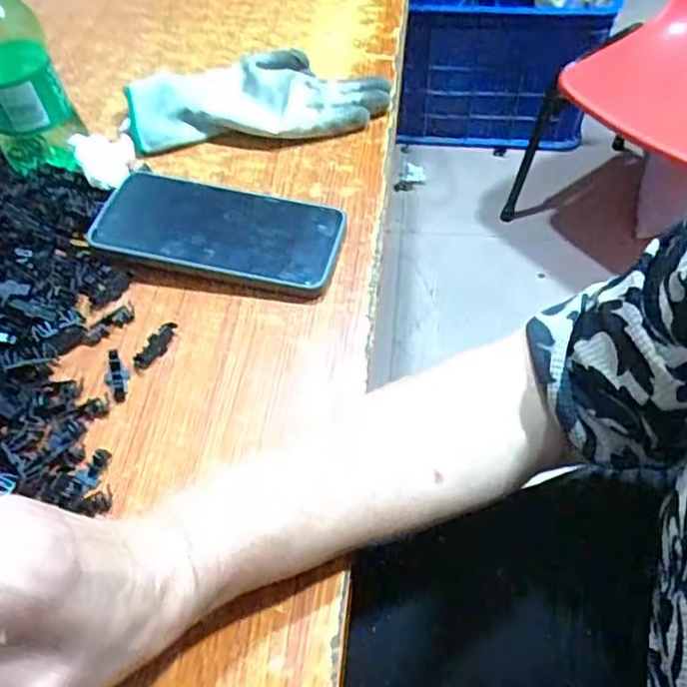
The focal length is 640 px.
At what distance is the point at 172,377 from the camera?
0.388 m

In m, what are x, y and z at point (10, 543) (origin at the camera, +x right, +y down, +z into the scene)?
(-0.110, 0.066, 0.212)

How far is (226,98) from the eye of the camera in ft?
1.762

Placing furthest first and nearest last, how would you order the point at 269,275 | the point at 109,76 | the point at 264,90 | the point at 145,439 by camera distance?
the point at 109,76 → the point at 264,90 → the point at 269,275 → the point at 145,439

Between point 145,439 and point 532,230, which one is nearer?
point 145,439

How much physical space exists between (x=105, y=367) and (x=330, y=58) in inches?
14.81

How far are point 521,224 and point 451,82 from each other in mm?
349

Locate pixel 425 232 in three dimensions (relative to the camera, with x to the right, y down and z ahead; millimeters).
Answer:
(171, -231, 1334)

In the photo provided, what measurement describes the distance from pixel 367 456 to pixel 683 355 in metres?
0.146

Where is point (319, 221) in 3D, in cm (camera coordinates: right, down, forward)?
(-1.7, -8.5, 44.5)

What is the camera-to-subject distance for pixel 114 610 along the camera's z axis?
0.227 meters

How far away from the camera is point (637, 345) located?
0.277m

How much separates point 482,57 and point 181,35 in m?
0.925

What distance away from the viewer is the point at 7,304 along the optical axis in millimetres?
401

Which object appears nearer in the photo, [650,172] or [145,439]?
[145,439]

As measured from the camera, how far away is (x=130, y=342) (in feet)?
1.330

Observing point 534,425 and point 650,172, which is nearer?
point 534,425

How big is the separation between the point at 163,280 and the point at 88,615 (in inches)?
10.00

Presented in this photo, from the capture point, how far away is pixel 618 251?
4.358ft

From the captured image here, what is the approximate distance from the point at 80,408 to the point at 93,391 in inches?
0.52

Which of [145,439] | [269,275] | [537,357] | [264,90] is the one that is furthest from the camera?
[264,90]

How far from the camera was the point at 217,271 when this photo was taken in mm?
419

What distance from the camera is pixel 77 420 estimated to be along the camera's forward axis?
14.52 inches
